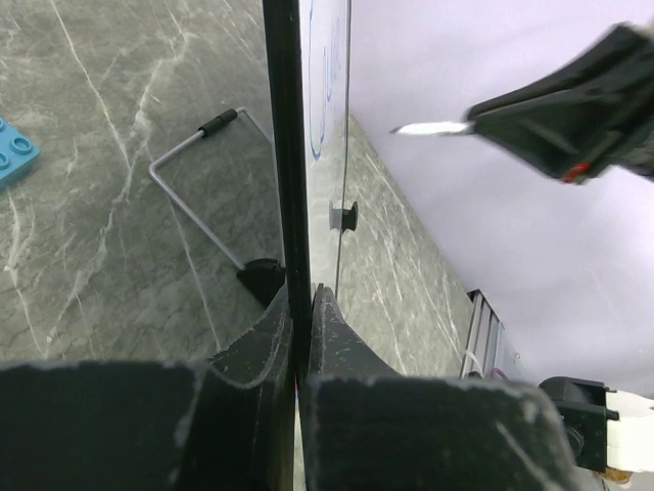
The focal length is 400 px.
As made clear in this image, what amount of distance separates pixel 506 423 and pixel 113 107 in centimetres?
33.5

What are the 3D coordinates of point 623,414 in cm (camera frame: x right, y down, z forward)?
(28.2, 15.8, 37.4)

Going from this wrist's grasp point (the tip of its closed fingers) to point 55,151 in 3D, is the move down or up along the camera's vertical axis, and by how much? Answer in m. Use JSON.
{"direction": "up", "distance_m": 0.078}

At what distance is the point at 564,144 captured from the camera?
0.290 m

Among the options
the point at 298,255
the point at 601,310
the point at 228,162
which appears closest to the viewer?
the point at 298,255

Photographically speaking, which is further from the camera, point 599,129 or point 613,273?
point 613,273

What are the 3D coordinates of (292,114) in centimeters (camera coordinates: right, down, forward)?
(-0.6, -2.6, 7.7)

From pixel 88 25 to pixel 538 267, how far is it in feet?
2.175

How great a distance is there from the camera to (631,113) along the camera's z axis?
268 millimetres

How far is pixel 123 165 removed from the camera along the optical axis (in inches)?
11.06

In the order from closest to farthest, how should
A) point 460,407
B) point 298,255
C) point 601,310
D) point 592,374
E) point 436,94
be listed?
point 460,407 → point 298,255 → point 436,94 → point 601,310 → point 592,374

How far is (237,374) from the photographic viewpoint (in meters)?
0.072

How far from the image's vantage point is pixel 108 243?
251 mm

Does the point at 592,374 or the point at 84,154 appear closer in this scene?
the point at 84,154

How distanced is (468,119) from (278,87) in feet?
0.851

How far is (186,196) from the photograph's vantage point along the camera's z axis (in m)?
0.312

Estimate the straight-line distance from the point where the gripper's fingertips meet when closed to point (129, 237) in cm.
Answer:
17.0

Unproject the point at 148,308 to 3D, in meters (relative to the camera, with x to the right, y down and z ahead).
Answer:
(-0.113, 0.038, 0.253)

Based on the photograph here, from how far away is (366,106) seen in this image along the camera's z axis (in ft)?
2.088

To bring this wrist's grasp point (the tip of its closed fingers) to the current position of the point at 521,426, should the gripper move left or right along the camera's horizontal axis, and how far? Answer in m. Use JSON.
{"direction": "right", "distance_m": 0.022}

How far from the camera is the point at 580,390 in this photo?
41.4cm

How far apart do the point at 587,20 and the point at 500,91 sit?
0.396 ft

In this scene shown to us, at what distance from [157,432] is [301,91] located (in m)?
0.063

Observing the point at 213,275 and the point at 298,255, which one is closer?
the point at 298,255

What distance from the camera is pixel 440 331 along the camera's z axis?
0.540 m

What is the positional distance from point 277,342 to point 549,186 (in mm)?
612

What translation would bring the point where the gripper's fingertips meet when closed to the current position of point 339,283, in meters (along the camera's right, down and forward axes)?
(0.020, 0.019, 0.265)
